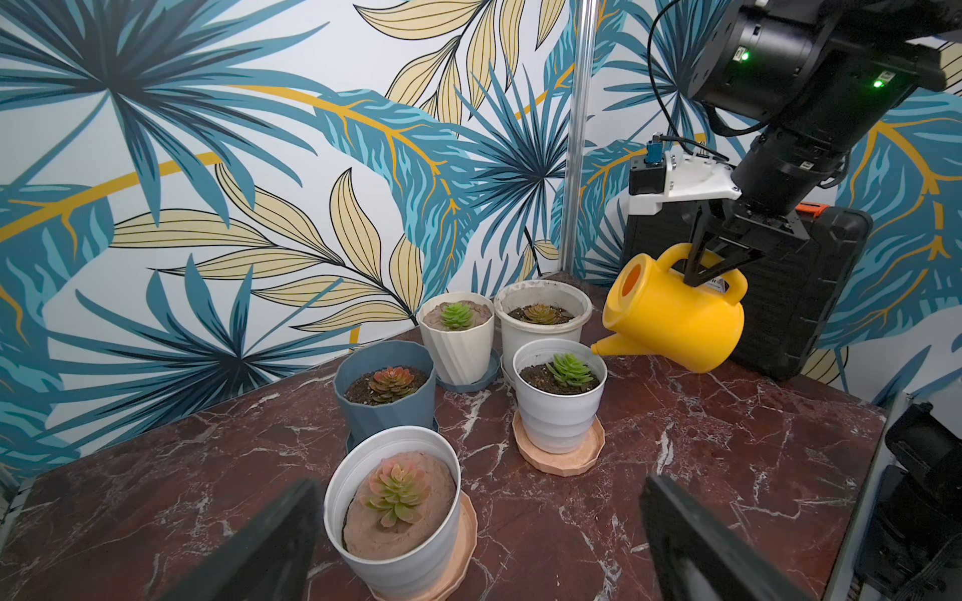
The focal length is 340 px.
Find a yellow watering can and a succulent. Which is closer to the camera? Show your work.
Yellow watering can: pixel (673, 320), depth ≈ 37.0 cm
Succulent: pixel (399, 485), depth ≈ 33.3 cm
Depths: 33.3 < 37.0
Answer: succulent
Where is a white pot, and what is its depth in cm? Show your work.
Location: (556, 416)
Edges: (515, 383), (597, 407)
Size in the image = √((597 − 515)² + (407 − 383)²) = 85 px
Actual size ≈ 11.0 cm
Distance = focal length × actual size / size in the image = 340 × 11.0 / 85 = 44.0 cm
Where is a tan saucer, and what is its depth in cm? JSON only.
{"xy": [449, 581], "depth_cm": 35.6}
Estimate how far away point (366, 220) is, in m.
0.683
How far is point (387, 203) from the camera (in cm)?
69.7
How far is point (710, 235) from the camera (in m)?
0.325
